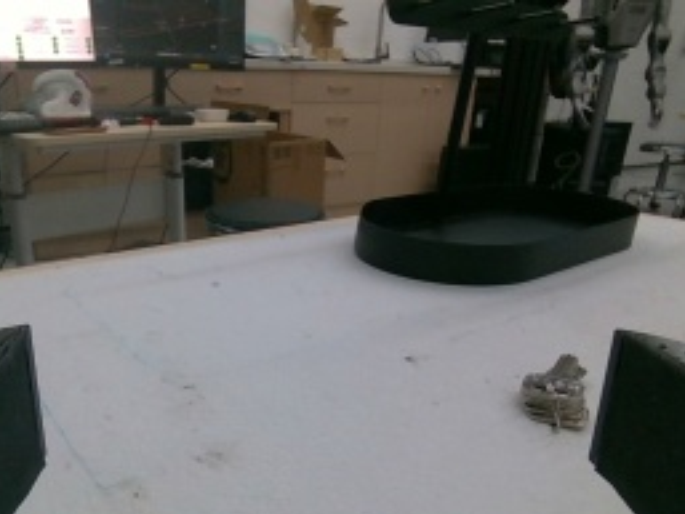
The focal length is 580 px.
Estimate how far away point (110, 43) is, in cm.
170.2
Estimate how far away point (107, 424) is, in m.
0.241
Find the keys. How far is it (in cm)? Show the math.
Location: (550, 395)
Endpoints: (521, 392), (585, 392)
Size in pixels = 585 - 521 = 64 px
Physical size ≈ 2.9 cm
Distance = focal length * physical size / size in pixels = 580 * 2.9 / 64 = 26.3 cm
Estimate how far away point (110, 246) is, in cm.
208.9
